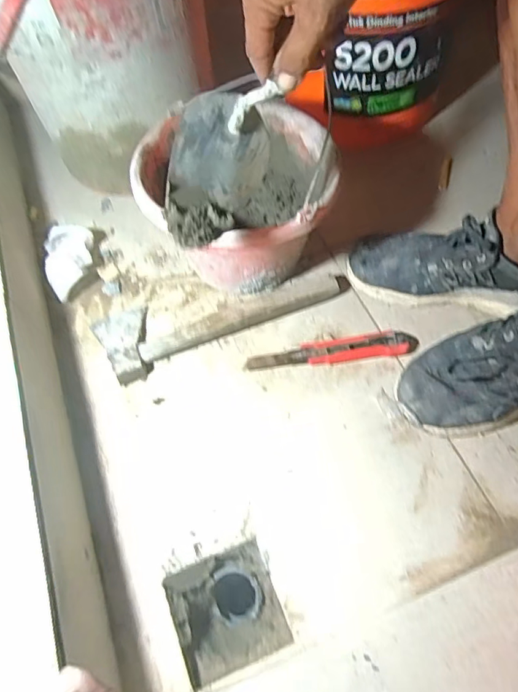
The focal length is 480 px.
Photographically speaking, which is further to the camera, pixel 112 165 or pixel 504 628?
pixel 112 165

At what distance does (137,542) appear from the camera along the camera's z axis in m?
0.510

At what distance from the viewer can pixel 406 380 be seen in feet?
1.789

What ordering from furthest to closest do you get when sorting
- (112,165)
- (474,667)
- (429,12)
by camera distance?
(112,165), (429,12), (474,667)

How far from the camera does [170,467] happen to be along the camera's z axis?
1.802 feet

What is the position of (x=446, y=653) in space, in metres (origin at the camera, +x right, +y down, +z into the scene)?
(0.134, 0.219, 0.345)

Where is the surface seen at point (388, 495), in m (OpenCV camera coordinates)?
(0.140, 0.162, 0.521)

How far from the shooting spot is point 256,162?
0.458 meters

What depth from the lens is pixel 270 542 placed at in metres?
0.503

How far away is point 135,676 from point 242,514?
173 millimetres

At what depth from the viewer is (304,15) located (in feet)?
1.066

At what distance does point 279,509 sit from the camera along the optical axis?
521mm

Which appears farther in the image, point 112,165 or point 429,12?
point 112,165

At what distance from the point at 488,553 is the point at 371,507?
0.392 feet

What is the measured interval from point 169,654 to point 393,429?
32.0 cm

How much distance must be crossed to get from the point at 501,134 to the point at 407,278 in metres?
0.373

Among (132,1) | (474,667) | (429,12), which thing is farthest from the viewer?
(429,12)

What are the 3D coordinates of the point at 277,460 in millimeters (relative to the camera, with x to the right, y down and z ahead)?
(21, 130, 546)

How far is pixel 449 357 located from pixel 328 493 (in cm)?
20.2

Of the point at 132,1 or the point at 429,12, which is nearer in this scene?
the point at 132,1

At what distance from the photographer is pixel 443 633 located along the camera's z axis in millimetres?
353

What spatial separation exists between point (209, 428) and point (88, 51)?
469mm

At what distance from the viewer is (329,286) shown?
2.085ft
